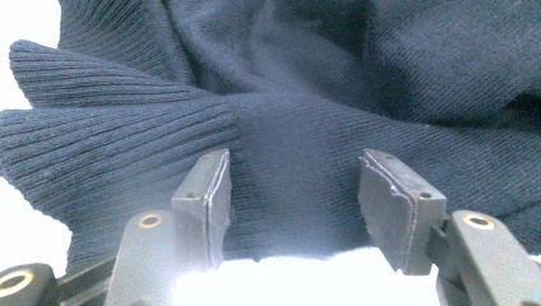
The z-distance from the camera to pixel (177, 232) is 0.07 metres.
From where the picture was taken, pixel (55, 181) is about 0.10 metres away.
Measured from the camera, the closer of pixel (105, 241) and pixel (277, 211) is pixel (105, 241).
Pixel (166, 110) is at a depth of 0.11 metres.
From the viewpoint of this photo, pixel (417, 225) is 0.07 metres away.
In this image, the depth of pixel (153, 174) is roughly 0.11 metres.
